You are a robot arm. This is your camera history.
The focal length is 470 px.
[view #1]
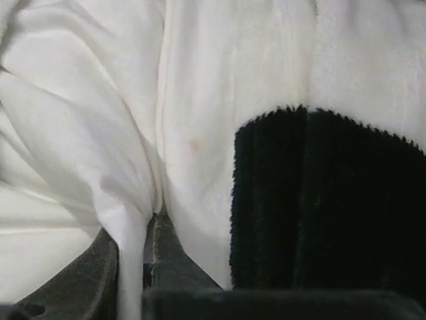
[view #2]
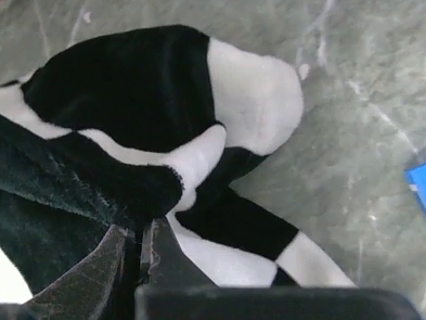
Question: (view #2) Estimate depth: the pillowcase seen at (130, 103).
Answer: 30.2 cm.

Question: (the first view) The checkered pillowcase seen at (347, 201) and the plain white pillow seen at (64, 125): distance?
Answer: 8.5 cm.

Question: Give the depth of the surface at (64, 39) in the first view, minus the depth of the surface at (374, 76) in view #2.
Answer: -17.3 cm.

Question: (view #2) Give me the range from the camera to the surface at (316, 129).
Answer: 34.4 cm.

